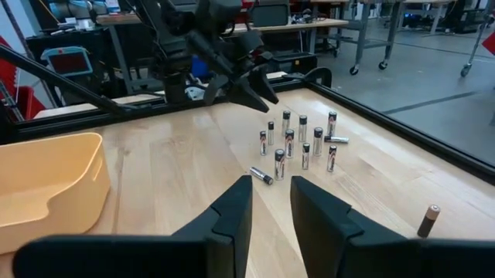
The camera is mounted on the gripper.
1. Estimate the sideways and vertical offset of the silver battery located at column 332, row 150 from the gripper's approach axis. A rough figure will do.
Go 11 cm to the right and 9 cm down.
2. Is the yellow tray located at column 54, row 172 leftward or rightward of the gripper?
Left for the yellow tray.
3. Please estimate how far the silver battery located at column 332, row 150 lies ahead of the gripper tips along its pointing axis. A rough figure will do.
Estimated 25 cm.
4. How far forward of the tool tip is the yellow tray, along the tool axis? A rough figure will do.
24 cm forward.
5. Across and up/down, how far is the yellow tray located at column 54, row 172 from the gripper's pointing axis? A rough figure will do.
Aligning the claw with the yellow tray located at column 54, row 172 in the end effector's frame takes 31 cm to the left and 13 cm down.
